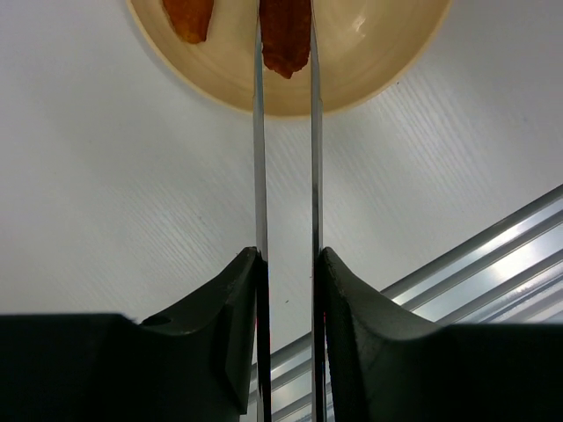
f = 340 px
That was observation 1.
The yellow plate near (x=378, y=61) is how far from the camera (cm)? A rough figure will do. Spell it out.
twenty-two centimetres
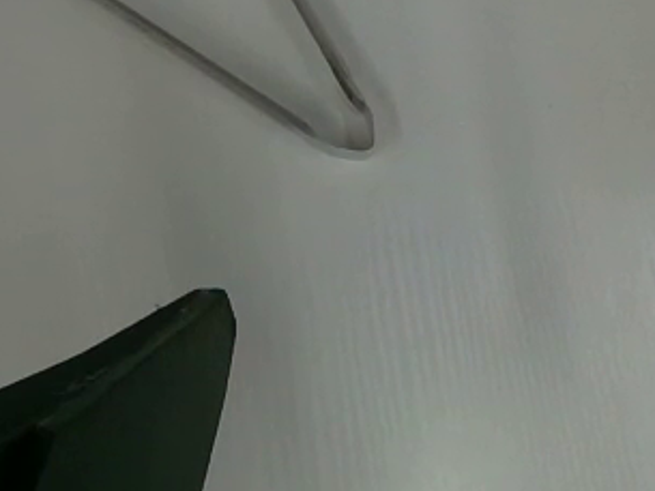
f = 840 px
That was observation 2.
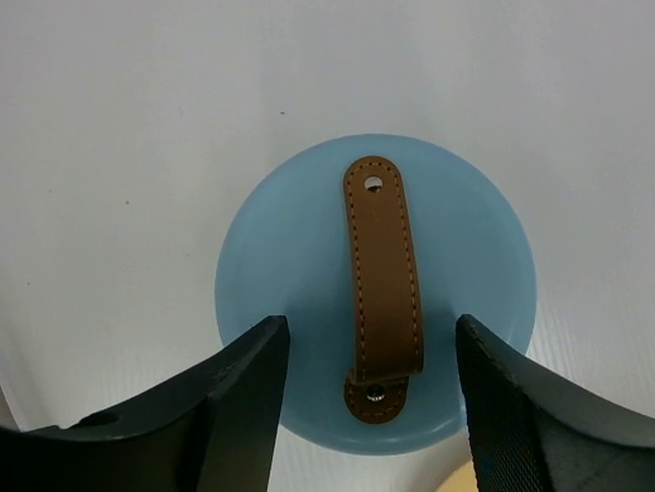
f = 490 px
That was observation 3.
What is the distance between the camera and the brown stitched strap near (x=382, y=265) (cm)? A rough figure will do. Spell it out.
fourteen centimetres
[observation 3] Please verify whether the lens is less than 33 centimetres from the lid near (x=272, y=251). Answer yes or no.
yes
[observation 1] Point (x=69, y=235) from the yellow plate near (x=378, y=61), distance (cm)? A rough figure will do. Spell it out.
twenty-six centimetres
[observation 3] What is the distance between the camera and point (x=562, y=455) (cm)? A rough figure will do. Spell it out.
six centimetres
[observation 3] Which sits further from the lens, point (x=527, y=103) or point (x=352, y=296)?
point (x=527, y=103)
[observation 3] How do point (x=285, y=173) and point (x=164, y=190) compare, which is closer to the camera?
point (x=285, y=173)
